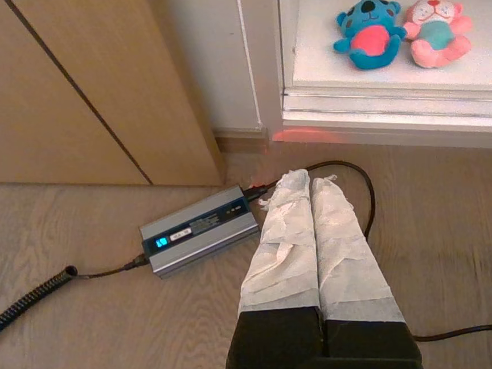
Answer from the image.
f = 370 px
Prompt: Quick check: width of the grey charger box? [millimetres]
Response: Probably around 108 mm.

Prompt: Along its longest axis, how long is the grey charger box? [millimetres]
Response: I'd say 225 mm.

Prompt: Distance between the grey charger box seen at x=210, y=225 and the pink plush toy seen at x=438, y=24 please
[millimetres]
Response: Around 653 mm.

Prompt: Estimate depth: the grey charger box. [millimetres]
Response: It's roughly 754 mm from the lens.

